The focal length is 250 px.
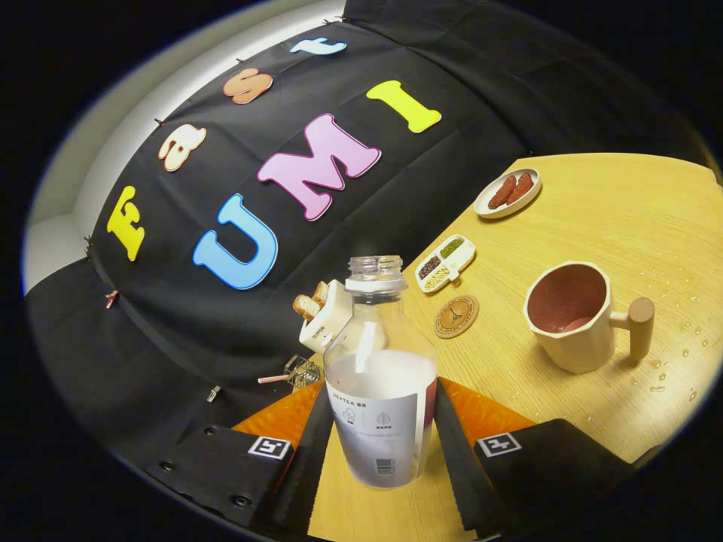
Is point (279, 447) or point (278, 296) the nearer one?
point (279, 447)

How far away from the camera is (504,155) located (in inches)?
30.18

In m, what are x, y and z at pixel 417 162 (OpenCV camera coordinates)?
(0.181, -0.425, 0.751)

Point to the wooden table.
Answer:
[621, 217]

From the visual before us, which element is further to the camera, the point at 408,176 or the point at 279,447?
the point at 408,176

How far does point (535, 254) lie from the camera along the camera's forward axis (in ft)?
1.12

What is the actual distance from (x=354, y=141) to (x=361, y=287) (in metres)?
0.79

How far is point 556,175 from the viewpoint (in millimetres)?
438

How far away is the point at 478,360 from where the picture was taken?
28.5 cm

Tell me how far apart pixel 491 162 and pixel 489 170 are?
0.133 feet

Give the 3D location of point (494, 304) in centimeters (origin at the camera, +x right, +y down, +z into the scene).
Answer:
(20.8, 5.9, 34.5)

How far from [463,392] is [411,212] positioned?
741 mm

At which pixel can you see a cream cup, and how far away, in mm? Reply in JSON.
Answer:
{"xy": [578, 316], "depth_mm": 176}

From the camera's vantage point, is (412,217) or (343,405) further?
(412,217)

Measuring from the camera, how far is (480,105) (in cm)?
71.4

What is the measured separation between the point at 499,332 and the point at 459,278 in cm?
20.4

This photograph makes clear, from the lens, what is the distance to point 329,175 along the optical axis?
73.8cm

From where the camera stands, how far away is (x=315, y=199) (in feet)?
2.46

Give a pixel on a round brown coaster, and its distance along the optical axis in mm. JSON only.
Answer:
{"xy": [456, 316], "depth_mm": 395}

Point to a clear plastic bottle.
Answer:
(379, 376)

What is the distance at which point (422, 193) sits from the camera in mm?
773

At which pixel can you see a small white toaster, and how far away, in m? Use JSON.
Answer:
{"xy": [324, 316], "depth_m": 0.460}
